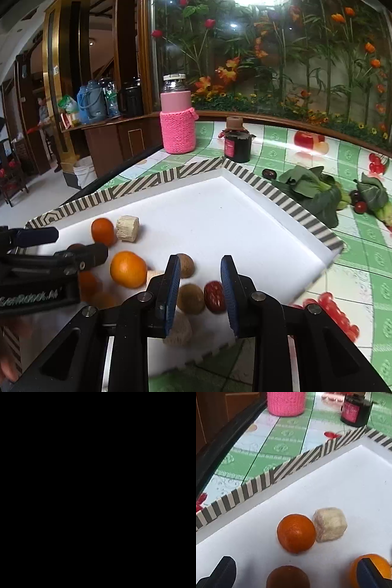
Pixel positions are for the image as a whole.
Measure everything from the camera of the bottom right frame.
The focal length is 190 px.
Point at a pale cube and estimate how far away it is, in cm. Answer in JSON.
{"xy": [329, 525], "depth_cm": 15.1}
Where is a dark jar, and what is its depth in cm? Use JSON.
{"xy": [355, 409], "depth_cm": 30.8}
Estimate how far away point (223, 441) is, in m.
0.261
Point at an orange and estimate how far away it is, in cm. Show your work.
Pixel: (296, 532)
Edge pixels: (289, 514), (303, 552)
Size in the image = √((303 - 289)² + (552 - 514)²) = 40 px
Actual size ≈ 3.2 cm
Depth = focal length · actual size / size in the image = 190 · 3.2 / 40 = 15.2 cm
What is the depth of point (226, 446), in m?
0.253
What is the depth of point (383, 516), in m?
0.194
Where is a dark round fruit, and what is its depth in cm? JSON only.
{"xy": [288, 586], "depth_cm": 11.8}
